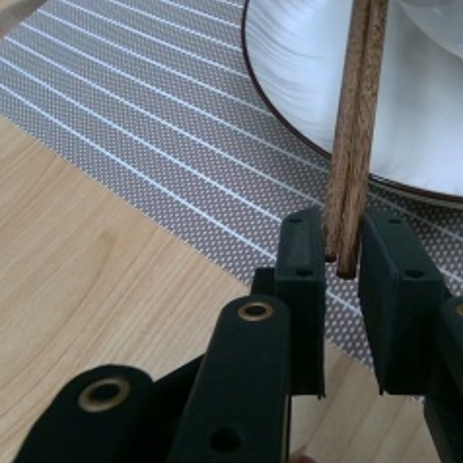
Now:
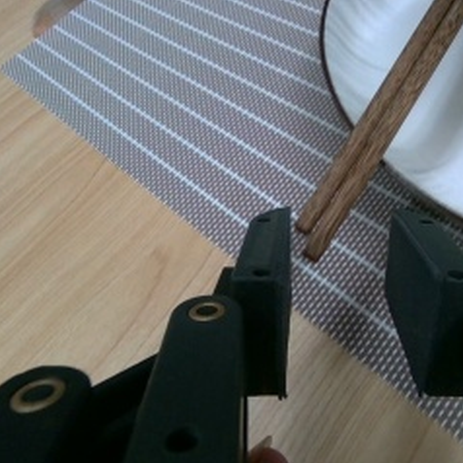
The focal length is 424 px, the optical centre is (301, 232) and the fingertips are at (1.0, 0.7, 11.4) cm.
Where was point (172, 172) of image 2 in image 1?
[118, 162]
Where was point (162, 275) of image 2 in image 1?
[110, 254]
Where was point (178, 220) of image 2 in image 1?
[124, 205]
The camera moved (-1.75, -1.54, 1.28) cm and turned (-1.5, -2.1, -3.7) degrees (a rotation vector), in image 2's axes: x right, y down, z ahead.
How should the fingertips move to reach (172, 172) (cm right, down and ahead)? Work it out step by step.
Match in image 1: (118, 162)
Lens distortion: small
Corrected for the turn = (118, 162) rotated by (1.5, 2.1, 3.7) degrees = (140, 141)
Shift in x = 140 - 172 = -32 px
Pixels from centre = 140 - 301 = -161 px
Depth = (focal length * move right - pixels from centre * move ahead) / shift = (424 * (-1.75) - (-161) * 1.28) / (-32) = (-742 - (-206.08)) / (-32) = -535.92 / (-32) = 16.7 cm
Right of the camera = (x - centre x) * depth / focal length = (172 - 301) * 16.7 / 424 = -5.1 cm
Down from the camera = (y - centre y) * depth / focal length = (172 - 232) * 16.7 / 424 = -2.4 cm
From the fingertips = (right, down, depth) - fingertips = (-5.1, -2.4, 16.7) - (1.0, 0.7, 11.4) = (-6.1, -3.1, 5.3) cm
Would closing now pinch that exact spot? no
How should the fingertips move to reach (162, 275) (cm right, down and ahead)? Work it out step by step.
Match in image 1: (110, 254)
Lens distortion: small
Corrected for the turn = (110, 254) rotated by (1.5, 2.1, 3.7) degrees = (128, 231)
Shift in y = 231 - 275 = -44 px
Pixels from centre = 231 - 232 = -1 px
Depth = (focal length * move down - pixels from centre * move ahead) / shift = (424 * (-1.54) - (-1) * 1.28) / (-44) = (-652.96 - (-1.28)) / (-44) = -651.68 / (-44) = 14.8 cm
Right of the camera = (x - centre x) * depth / focal length = (162 - 301) * 14.8 / 424 = -4.9 cm
Down from the camera = (y - centre y) * depth / focal length = (275 - 232) * 14.8 / 424 = 1.5 cm
From the fingertips = (right, down, depth) - fingertips = (-4.9, 1.5, 14.8) - (1.0, 0.7, 11.4) = (-5.9, 0.8, 3.4) cm
Would closing now pinch that exact spot? no
